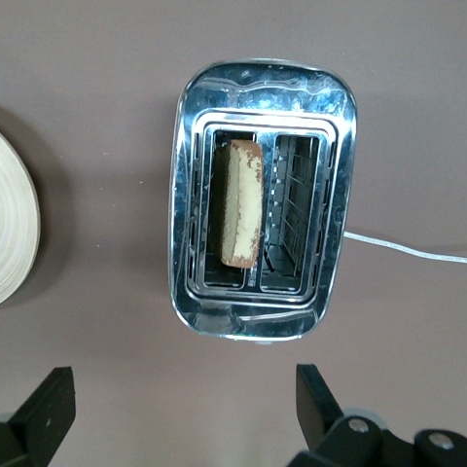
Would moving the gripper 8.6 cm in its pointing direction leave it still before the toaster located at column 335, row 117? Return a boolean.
true
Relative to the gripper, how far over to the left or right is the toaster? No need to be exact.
right 11 cm
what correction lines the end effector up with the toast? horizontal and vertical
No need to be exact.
right 4 cm; up 7 cm
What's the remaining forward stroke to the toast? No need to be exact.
13 cm
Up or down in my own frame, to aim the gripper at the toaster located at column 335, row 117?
up
